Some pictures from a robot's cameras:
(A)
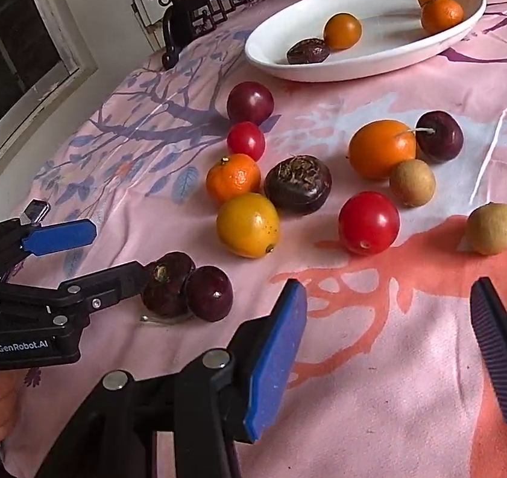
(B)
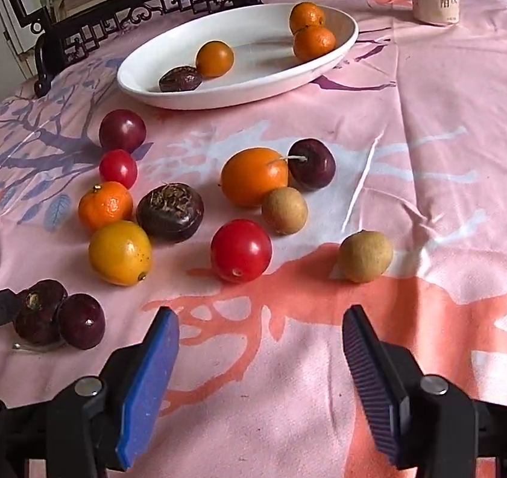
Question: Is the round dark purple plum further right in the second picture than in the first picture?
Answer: no

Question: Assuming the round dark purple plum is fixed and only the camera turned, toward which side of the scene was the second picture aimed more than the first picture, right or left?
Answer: right

